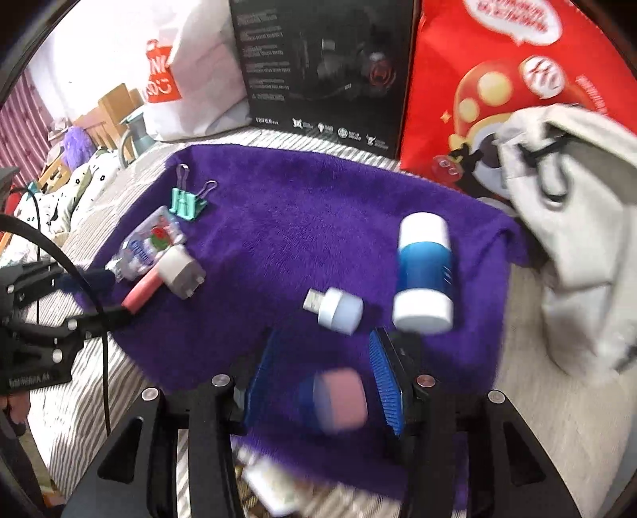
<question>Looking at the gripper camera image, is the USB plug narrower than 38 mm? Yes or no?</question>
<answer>yes</answer>
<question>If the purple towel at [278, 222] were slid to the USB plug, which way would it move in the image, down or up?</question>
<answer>down</answer>
